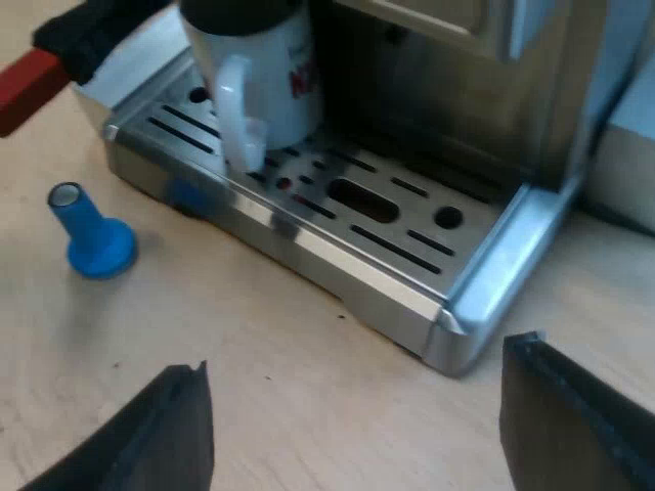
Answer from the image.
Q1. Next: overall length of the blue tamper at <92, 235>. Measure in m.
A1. 0.072

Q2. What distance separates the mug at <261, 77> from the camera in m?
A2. 0.392

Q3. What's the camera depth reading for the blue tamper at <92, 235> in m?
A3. 0.442

